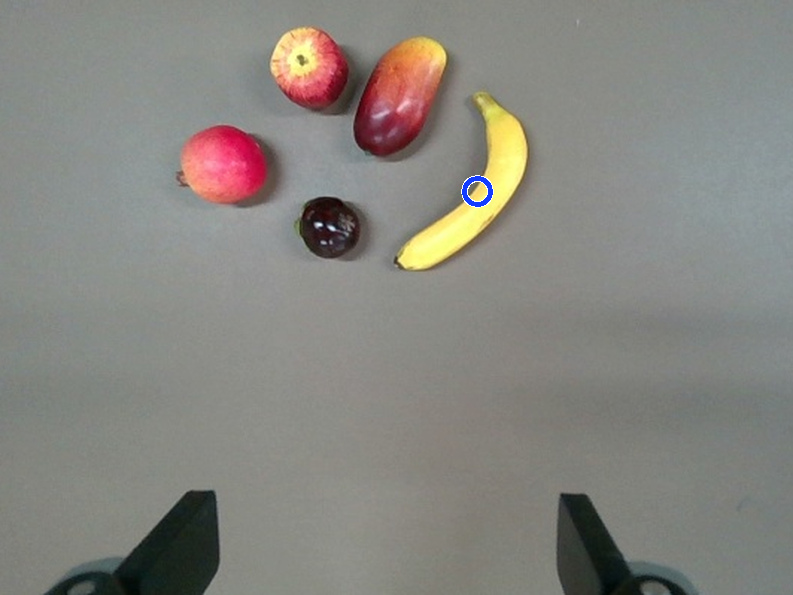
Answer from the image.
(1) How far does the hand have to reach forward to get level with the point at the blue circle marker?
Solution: ~410 millimetres
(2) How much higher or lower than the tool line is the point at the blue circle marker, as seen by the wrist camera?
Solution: 136 millimetres up
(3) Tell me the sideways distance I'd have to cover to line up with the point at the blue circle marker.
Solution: 62 millimetres right
